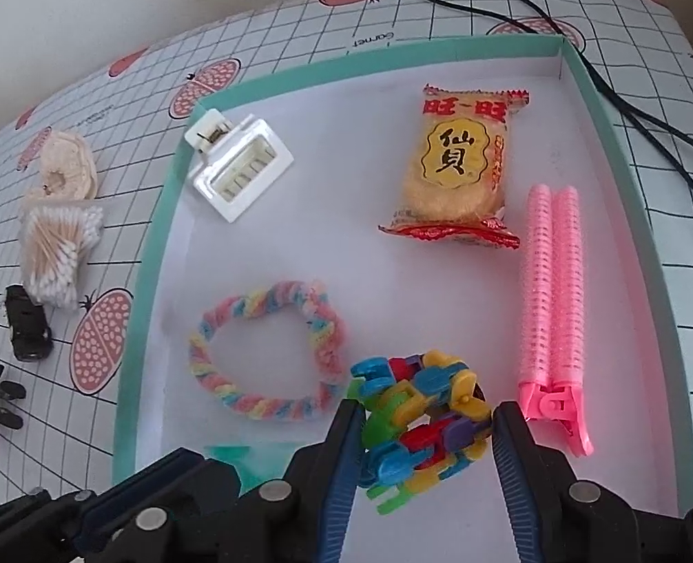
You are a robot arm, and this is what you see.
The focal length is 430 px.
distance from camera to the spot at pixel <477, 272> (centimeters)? Roughly 17 centimeters from the viewpoint.
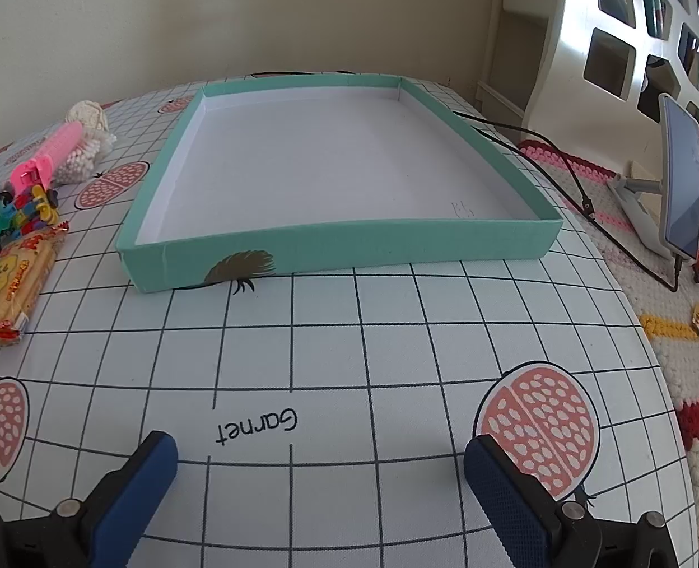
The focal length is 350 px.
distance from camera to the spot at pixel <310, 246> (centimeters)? Roughly 15 centimeters from the viewpoint.
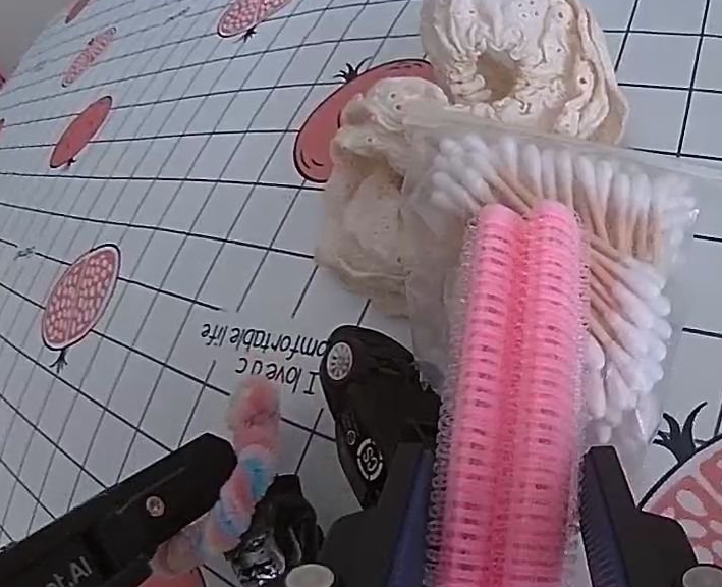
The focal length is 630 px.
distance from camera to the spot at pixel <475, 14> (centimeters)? Roughly 18 centimeters from the viewpoint.
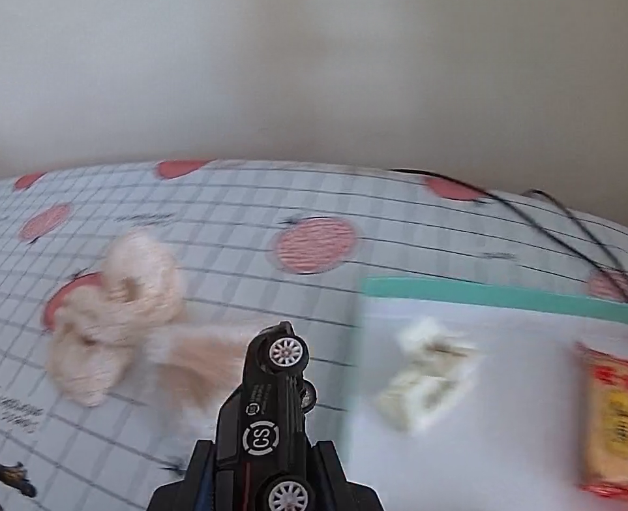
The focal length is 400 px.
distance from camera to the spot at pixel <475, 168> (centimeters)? Roughly 42 centimeters from the viewpoint.
